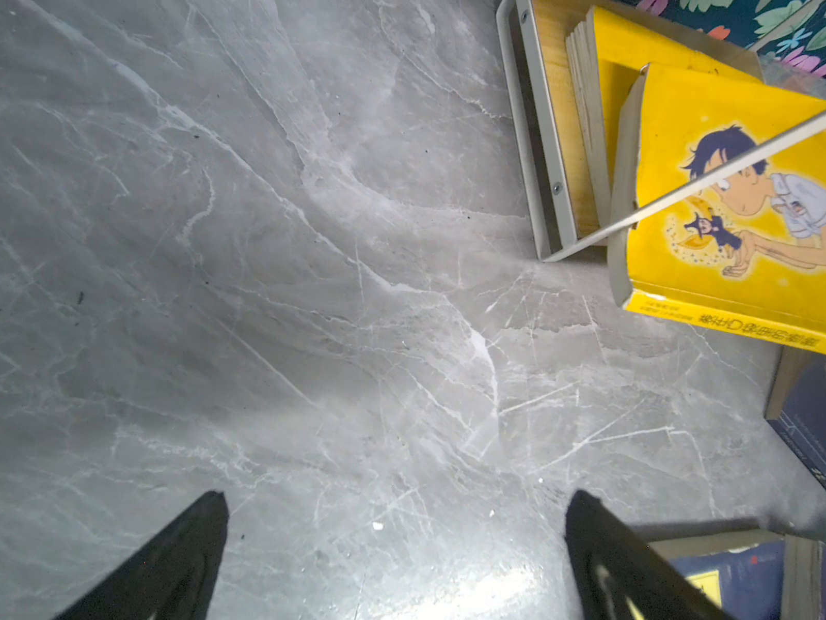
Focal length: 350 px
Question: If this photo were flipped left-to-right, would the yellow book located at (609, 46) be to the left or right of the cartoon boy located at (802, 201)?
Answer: right

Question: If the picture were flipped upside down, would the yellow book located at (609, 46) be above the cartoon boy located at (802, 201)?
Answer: no

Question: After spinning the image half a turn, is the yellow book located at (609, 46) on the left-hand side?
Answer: yes

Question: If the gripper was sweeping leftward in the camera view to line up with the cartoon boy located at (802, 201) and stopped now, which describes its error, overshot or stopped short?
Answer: overshot

